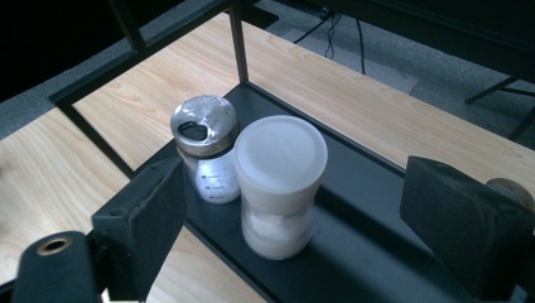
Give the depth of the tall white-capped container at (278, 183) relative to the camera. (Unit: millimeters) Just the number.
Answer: 149
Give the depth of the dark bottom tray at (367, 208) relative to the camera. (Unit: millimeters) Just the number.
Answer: 280
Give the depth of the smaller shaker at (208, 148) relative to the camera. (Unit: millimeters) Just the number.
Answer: 208
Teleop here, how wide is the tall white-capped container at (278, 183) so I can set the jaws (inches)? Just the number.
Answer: 1.8
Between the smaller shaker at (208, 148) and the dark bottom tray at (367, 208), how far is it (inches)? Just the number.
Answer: 6.9
